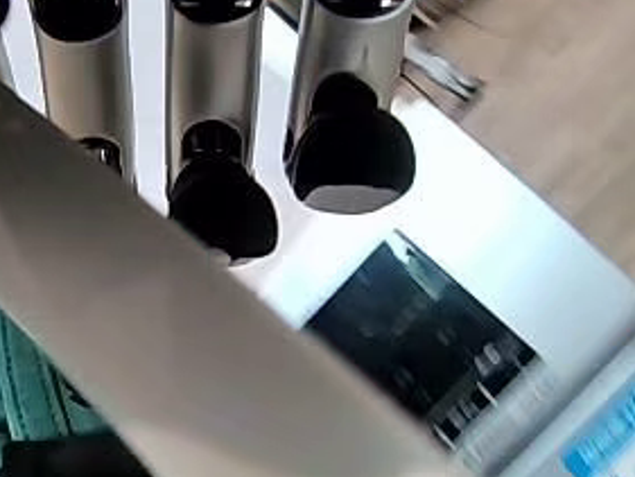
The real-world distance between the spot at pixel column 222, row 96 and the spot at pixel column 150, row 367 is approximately 7cm.
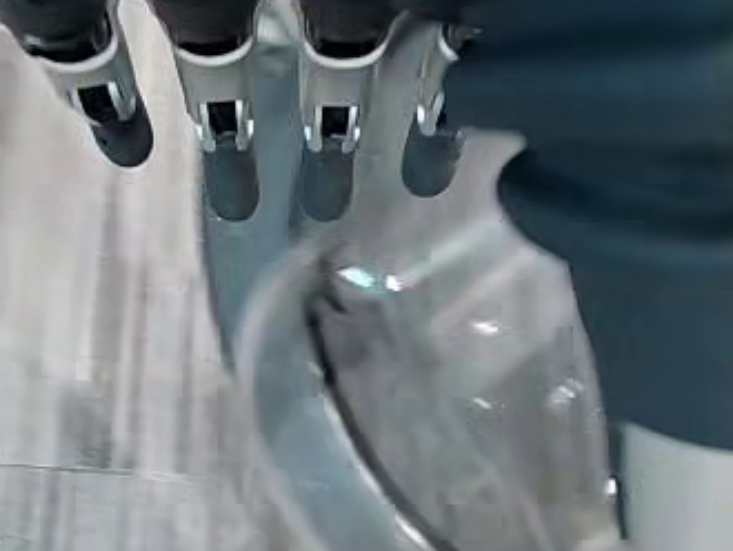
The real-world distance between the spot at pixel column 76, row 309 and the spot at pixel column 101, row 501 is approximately 17cm.
